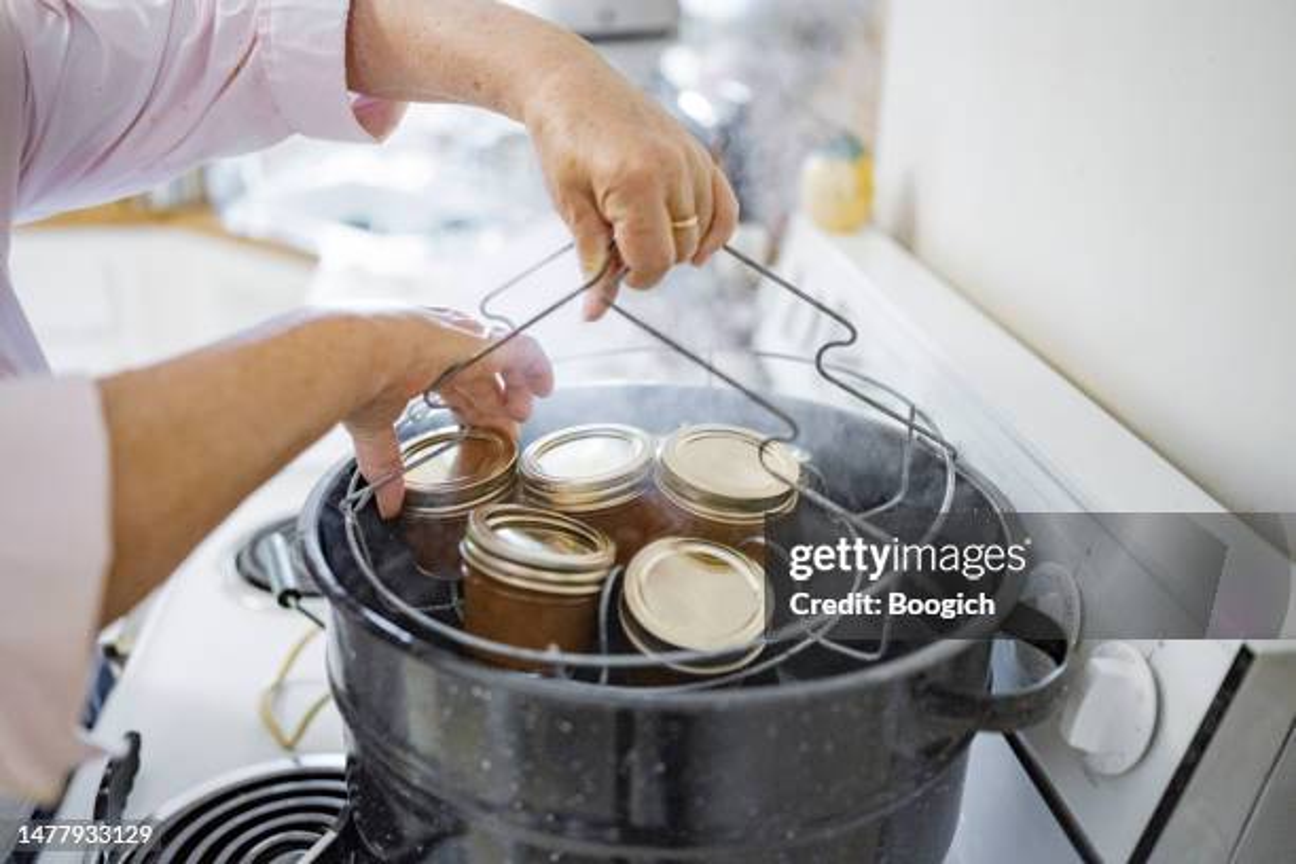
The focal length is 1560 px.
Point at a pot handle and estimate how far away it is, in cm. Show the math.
Position in the image: (1019, 697)
Edge pixels: (964, 723), (1066, 636)
Apparent size = sqrt((1066 - 964)^2 + (723 - 636)^2) = 134 px
Real size ≈ 7.0 cm
Distance = focal length * real size / apparent size = 1560 * 7.0 / 134 = 81.5 cm
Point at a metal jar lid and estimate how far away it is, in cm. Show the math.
Position in the image: (536, 549)
Edge pixels: (464, 534), (610, 566)
Apparent size = sqrt((610 - 464)^2 + (566 - 534)^2) = 149 px
Real size ≈ 8.2 cm
Distance = focal length * real size / apparent size = 1560 * 8.2 / 149 = 85.9 cm
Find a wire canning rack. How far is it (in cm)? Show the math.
Position in the image: (805, 490)
Edge pixels: (348, 545), (954, 460)
Apparent size = sqrt((954 - 348)^2 + (545 - 460)^2) = 612 px
Real size ≈ 34.9 cm
Distance = focal length * real size / apparent size = 1560 * 34.9 / 612 = 89.0 cm
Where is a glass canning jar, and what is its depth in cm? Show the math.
Position in the image: (532, 581)
Edge pixels: (500, 505), (564, 651)
Apparent size = sqrt((564 - 500)^2 + (651 - 505)^2) = 159 px
Real size ≈ 8.7 cm
Distance = focal length * real size / apparent size = 1560 * 8.7 / 159 = 85.4 cm
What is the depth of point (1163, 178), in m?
1.030
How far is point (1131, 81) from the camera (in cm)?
106.2
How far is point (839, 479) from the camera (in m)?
1.069
